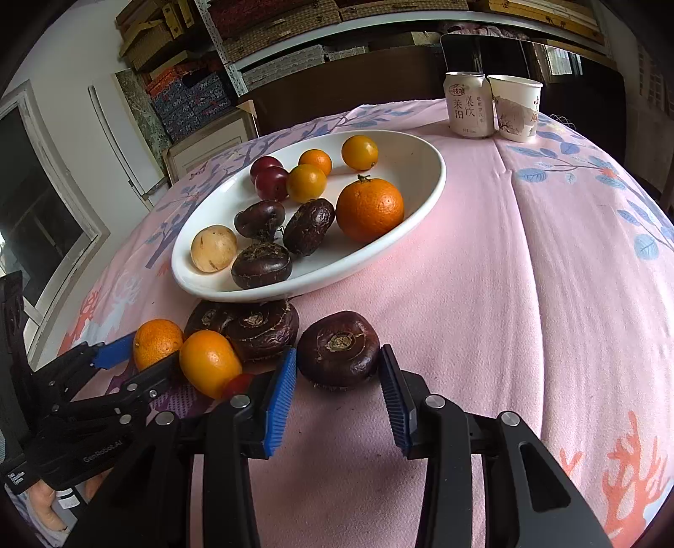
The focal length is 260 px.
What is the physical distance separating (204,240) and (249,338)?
0.099 meters

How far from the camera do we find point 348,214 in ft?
0.503

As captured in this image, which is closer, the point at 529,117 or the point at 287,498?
the point at 287,498

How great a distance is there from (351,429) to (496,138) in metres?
0.352

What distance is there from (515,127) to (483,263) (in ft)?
0.762

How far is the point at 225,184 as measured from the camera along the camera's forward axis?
0.916ft

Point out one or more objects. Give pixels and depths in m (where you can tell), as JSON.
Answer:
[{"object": "paper cup", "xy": [516, 107], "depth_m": 0.194}, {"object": "drink can", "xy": [468, 105], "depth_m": 0.230}, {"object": "dark water chestnut", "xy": [339, 345]}]

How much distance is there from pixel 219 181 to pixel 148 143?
4.132ft

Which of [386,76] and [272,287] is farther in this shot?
[386,76]

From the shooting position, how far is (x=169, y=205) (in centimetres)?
43.2

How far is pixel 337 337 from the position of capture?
0.121 metres

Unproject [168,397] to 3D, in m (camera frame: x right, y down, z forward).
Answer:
(-0.124, 0.080, 0.147)

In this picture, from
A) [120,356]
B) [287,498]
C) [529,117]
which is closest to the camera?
[287,498]

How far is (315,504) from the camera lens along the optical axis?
0.086 m

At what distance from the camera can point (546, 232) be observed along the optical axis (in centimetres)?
13.7

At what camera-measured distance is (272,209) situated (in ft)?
0.613

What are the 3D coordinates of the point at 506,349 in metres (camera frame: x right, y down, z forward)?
(0.082, 0.030, 0.106)

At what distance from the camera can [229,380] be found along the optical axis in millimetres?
119
